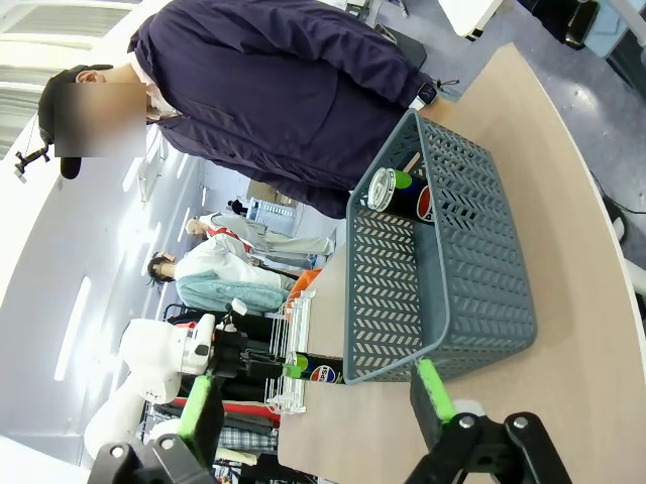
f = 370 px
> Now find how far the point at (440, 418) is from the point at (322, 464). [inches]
32.2 inches.
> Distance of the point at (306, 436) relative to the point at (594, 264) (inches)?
35.4 inches.
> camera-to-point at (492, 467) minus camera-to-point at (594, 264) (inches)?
-7.3 inches.
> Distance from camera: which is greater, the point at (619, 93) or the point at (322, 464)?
The point at (619, 93).
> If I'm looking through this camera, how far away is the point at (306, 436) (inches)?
37.1 inches.
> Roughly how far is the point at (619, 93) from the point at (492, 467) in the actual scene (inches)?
57.1 inches.
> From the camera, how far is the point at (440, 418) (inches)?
3.8 inches.
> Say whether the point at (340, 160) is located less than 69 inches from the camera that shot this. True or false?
True.
